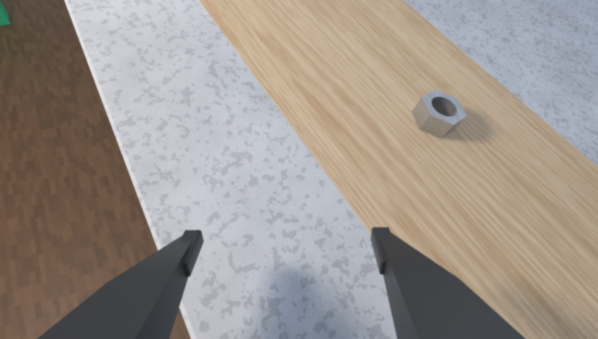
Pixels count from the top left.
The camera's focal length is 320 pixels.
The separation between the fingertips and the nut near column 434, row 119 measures 157 mm.
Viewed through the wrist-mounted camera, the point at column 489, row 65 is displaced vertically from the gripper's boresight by 28 mm up.
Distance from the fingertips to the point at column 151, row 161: 101 mm.
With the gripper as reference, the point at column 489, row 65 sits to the right.
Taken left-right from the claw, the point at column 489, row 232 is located 130 mm to the right.
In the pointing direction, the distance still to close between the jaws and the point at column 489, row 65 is 225 mm.
